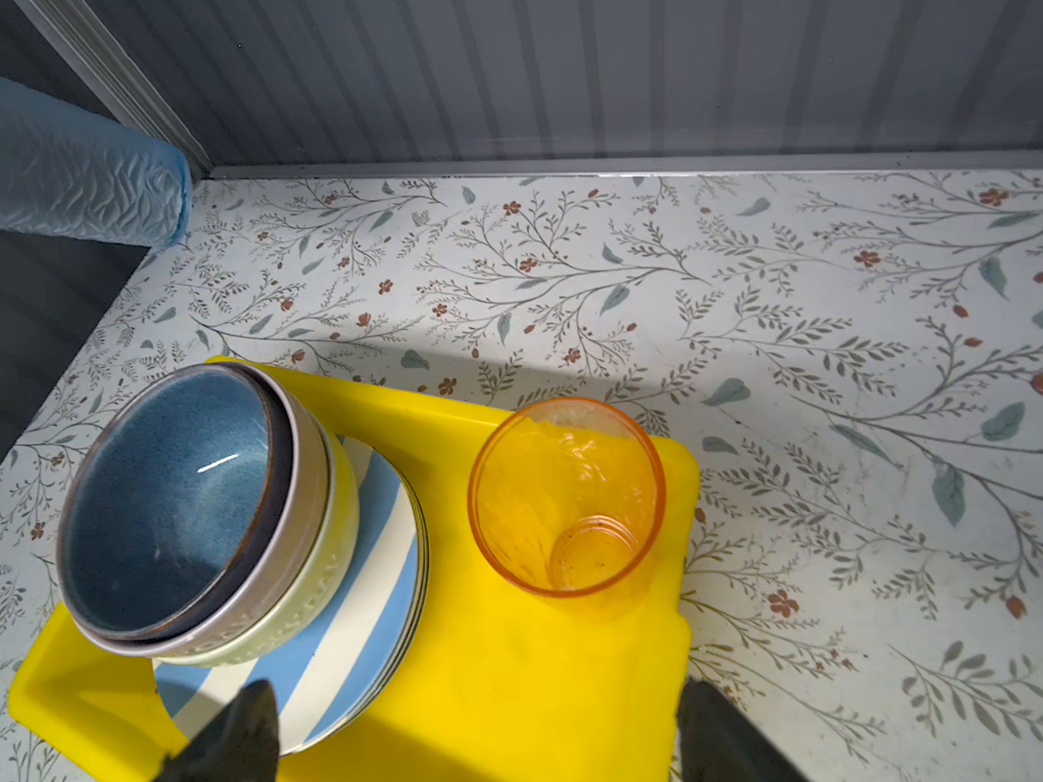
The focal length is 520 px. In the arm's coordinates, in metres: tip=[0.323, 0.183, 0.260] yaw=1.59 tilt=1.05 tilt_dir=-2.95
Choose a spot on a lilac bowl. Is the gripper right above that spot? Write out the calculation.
Lilac bowl: at (316, 508)
Going straight down, the gripper lands at: (601, 741)
Gap right in the picture ≈ -0.124 m
Gap up in the picture ≈ 0.099 m
Picture right, in the arm's axes = (cos(yaw), sin(yaw)) = (cos(1.59), sin(1.59)) = (-0.019, 1.000)
Picture up, in the arm's axes = (-sin(yaw), cos(yaw)) = (-1.000, -0.019)
Move = gap right × picture right + gap up × picture up = -0.124 × (-0.019, 1.000) + 0.099 × (-1.000, -0.019) = (-0.097, -0.126) m
New position = tip + move = (0.323, 0.183) + (-0.097, -0.126) = (0.226, 0.057) m
Distance to move = √((-0.097)² + (-0.126)²) = 0.159 m
Lined up (within 0.02 m)? 0.159 ≥ 0.02, so no
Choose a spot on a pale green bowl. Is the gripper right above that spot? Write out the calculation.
Pale green bowl: at (329, 589)
Going straight down, the gripper lands at: (601, 741)
Gap right in the picture ≈ -0.135 m
Gap up in the picture ≈ 0.071 m
Picture right, in the arm's axes = (cos(yaw), sin(yaw)) = (cos(1.59), sin(1.59)) = (-0.019, 1.000)
Picture up, in the arm's axes = (-sin(yaw), cos(yaw)) = (-1.000, -0.019)
Move = gap right × picture right + gap up × picture up = -0.135 × (-0.019, 1.000) + 0.071 × (-1.000, -0.019) = (-0.068, -0.136) m
New position = tip + move = (0.323, 0.183) + (-0.068, -0.136) = (0.255, 0.047) m
Distance to move = √((-0.068)² + (-0.136)²) = 0.152 m
Lined up (within 0.02 m)? 0.152 ≥ 0.02, so no
